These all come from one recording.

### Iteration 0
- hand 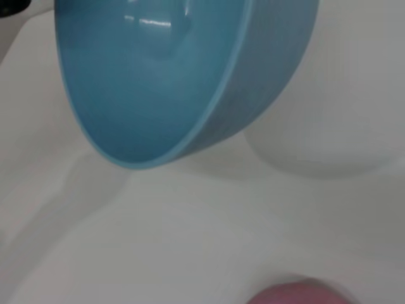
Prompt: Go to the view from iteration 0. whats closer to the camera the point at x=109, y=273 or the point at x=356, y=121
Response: The point at x=356, y=121.


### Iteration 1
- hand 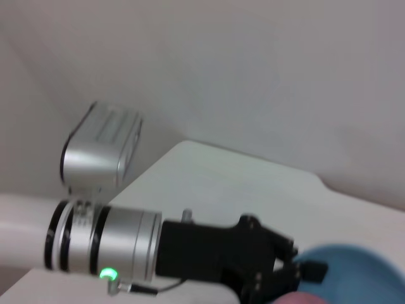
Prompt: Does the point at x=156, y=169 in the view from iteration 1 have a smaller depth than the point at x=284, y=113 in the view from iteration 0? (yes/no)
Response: No.

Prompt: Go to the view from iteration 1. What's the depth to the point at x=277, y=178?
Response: 629 mm.


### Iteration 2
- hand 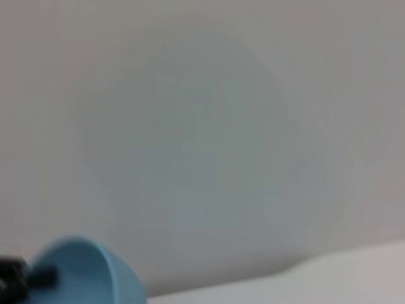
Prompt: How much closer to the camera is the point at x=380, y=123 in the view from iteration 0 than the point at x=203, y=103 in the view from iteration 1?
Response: 449 mm.

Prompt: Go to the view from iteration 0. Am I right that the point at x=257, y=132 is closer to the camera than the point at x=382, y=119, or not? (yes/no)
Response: No.

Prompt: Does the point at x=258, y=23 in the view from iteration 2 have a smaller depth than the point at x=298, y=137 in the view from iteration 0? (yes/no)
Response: No.

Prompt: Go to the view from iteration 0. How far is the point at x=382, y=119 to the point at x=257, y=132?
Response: 86 mm.

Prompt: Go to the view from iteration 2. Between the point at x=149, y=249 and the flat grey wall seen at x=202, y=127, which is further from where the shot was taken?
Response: The point at x=149, y=249.

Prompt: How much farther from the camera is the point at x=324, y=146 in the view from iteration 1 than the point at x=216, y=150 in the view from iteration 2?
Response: 128 mm.

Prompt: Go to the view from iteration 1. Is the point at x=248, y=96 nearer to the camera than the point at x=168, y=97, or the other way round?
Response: The point at x=248, y=96.

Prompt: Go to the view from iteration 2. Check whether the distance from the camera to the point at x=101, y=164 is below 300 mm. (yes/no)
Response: No.

